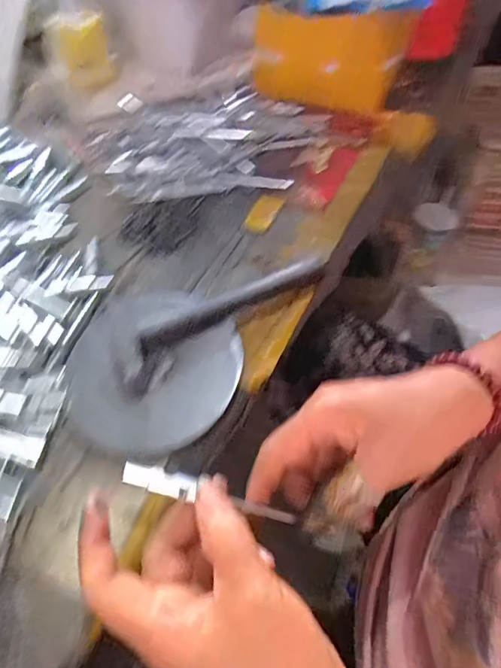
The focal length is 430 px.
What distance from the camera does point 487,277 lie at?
127.3 centimetres

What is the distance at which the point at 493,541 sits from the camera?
252 millimetres

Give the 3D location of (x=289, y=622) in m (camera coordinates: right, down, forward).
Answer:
(0.018, 0.134, 0.202)

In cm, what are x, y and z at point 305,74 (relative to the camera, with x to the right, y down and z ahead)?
(6.4, -30.3, 50.6)

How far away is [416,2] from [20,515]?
0.512 metres

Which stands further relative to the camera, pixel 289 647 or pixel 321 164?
pixel 321 164

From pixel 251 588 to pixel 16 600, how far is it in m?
0.140

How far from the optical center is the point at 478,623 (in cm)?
23.5

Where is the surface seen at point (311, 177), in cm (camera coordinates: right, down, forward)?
(6.2, -15.9, 44.1)

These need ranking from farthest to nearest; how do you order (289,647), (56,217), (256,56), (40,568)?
1. (256,56)
2. (56,217)
3. (40,568)
4. (289,647)

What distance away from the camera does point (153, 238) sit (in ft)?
1.316

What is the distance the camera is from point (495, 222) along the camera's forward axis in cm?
117.5

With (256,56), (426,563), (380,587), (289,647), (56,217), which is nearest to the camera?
(289,647)

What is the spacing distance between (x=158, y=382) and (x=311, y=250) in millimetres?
177

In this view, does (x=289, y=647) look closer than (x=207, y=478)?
Yes

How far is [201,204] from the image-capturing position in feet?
1.369

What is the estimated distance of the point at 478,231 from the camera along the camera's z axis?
1194 millimetres

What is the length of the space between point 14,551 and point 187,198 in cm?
32.3

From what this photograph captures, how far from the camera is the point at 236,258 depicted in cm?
38.4

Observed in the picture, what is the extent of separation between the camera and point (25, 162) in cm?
43.6

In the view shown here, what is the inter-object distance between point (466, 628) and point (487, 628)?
1.8 centimetres

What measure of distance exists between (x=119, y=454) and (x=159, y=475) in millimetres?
50

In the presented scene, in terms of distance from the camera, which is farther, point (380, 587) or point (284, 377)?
point (284, 377)
